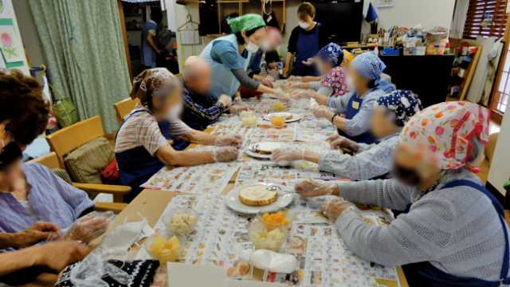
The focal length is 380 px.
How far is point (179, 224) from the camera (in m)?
1.257
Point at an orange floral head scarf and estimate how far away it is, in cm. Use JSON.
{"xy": [446, 133], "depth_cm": 107.1}
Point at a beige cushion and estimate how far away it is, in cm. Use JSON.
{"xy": [89, 161], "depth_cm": 211.2}
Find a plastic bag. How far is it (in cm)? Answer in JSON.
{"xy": [272, 261], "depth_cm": 112.5}
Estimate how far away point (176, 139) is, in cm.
230.1
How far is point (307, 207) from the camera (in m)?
1.427
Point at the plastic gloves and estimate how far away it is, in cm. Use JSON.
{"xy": [316, 189], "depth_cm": 146.9}
